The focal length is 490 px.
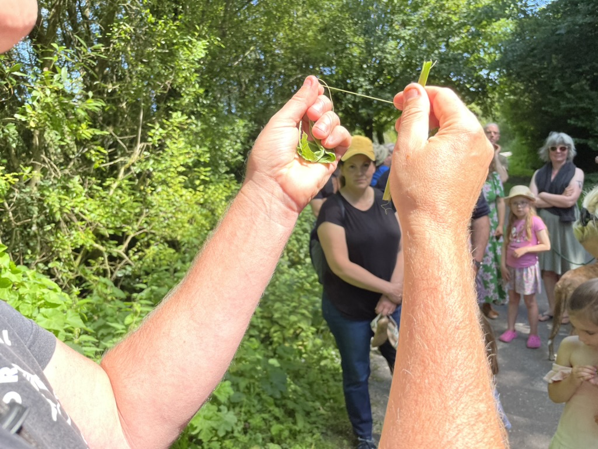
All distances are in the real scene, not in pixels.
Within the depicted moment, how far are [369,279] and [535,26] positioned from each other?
15.2 metres

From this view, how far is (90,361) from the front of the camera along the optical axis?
1.25 meters

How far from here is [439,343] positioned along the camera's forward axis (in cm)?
92

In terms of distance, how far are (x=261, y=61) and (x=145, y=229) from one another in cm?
523

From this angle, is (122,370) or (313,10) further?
(313,10)

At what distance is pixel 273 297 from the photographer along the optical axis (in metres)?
4.93

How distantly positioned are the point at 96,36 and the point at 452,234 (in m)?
5.23

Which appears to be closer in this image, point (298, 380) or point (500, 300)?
point (298, 380)

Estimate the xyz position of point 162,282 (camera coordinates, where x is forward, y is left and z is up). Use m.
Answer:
(4.48, 1.24, -0.52)

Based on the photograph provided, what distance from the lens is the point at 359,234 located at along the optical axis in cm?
329

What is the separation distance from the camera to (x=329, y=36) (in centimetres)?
1261

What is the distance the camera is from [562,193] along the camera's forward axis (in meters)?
5.53

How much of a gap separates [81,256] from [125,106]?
179 centimetres

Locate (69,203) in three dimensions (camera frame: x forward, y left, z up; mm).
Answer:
(4445, 2069, 192)

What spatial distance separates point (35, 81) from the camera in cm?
409

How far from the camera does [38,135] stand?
455cm

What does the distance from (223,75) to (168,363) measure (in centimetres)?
725

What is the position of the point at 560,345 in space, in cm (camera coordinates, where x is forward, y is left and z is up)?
(247, -131, -61)

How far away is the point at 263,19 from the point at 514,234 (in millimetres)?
5280

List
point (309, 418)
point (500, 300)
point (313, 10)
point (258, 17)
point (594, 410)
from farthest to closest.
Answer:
point (313, 10) → point (258, 17) → point (500, 300) → point (309, 418) → point (594, 410)

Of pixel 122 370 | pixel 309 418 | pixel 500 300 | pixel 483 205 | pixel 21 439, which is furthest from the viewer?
pixel 500 300

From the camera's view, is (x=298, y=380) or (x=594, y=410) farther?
(x=298, y=380)

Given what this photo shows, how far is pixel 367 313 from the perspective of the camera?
11.0 ft
